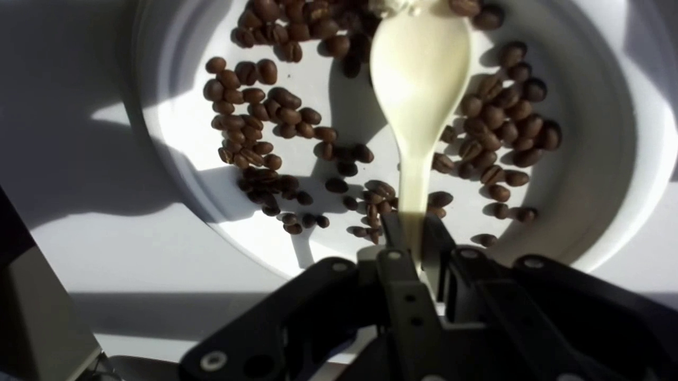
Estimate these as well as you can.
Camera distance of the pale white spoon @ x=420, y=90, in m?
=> 0.144
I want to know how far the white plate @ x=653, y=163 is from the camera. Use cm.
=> 13.9
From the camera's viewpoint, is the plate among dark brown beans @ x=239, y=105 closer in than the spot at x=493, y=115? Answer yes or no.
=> No.
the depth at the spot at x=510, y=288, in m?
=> 0.102
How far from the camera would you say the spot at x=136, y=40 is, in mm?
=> 157
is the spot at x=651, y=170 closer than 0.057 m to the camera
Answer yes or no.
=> No.
